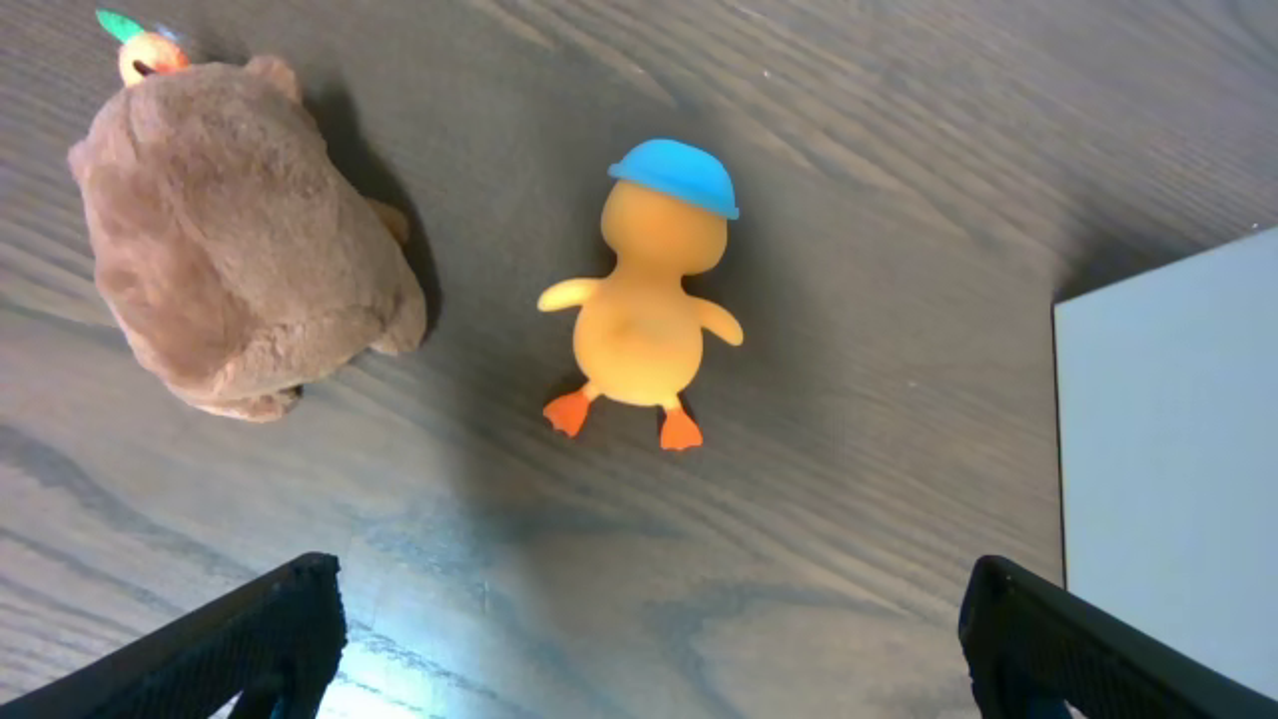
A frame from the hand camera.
How long is the brown plush toy in actual size (mm)? Answer in JSON. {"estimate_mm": 127}
What is the depth value of the brown plush toy (mm)? Answer in JSON. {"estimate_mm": 173}
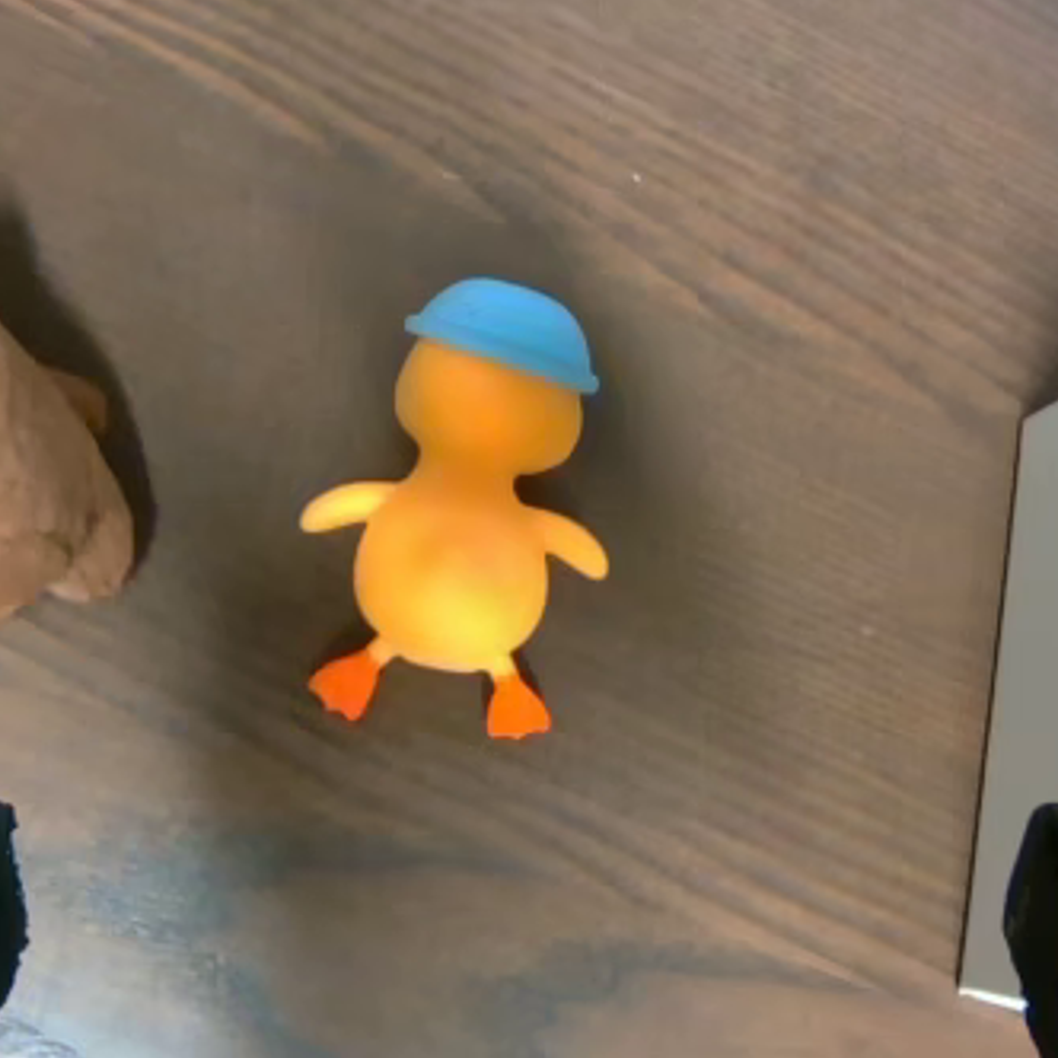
How long is the blue cap in actual size (mm)? Answer in JSON. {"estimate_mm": 42}
What is the depth value of the blue cap (mm)? Answer in JSON. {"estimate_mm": 264}
